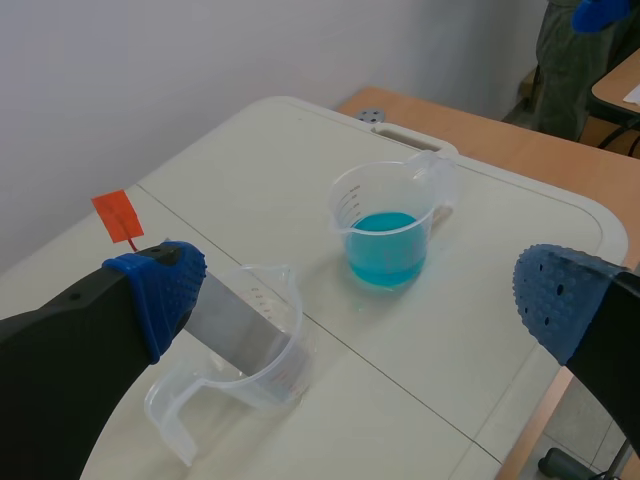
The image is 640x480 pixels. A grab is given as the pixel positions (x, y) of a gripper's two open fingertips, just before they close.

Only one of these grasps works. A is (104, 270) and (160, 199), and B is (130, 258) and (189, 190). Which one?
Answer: A

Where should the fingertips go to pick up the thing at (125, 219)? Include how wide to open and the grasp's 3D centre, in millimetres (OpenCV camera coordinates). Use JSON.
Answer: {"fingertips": [[93, 252], [167, 212]], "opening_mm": 55, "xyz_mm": [-132, -10, 269]}

